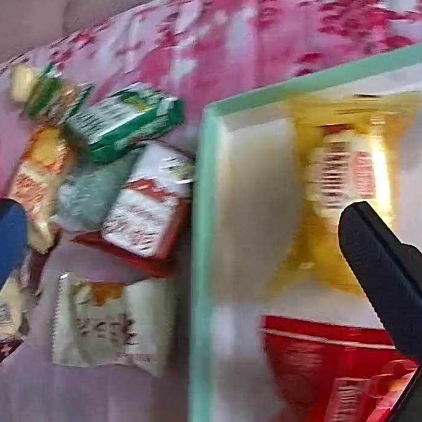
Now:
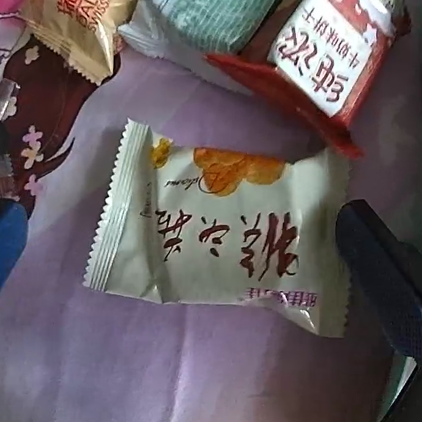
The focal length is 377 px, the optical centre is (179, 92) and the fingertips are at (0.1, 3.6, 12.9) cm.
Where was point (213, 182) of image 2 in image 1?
[97, 300]
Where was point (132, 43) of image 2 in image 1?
[60, 225]
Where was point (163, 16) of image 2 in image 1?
[67, 210]
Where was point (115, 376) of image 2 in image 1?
[78, 417]
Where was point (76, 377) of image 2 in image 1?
[60, 421]
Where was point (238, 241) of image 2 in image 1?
[108, 329]
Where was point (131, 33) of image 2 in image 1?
[58, 220]
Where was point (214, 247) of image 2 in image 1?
[99, 333]
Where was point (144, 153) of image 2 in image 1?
[69, 289]
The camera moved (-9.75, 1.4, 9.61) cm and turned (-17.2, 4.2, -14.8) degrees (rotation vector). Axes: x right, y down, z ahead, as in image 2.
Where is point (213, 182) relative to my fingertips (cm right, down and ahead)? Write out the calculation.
Match in image 1: (97, 300)
Lens distortion: too large to triangulate
Depth ≈ 12.2 cm
Right of the camera = (x − centre x) × depth / focal length = (213 − 179) × 12.2 / 377 = 1.1 cm
Down from the camera = (y − centre y) × depth / focal length = (182 − 92) × 12.2 / 377 = 2.9 cm
From the fingertips = (right, down, depth) − fingertips = (1.1, 2.9, 12.2) − (0.1, 3.6, 12.9) = (1.0, -0.7, -0.7) cm
Between the fingers? yes
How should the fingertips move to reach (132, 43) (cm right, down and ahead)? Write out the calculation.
Match in image 1: (60, 225)
Lens distortion: too large to triangulate
Depth ≈ 16.4 cm
Right of the camera = (x − centre x) × depth / focal length = (132 − 179) × 16.4 / 377 = -2.0 cm
Down from the camera = (y − centre y) × depth / focal length = (43 − 92) × 16.4 / 377 = -2.1 cm
From the fingertips = (right, down, depth) − fingertips = (-2.0, -2.1, 16.4) − (0.1, 3.6, 12.9) = (-2.1, -5.7, 3.5) cm
Between the fingers? no
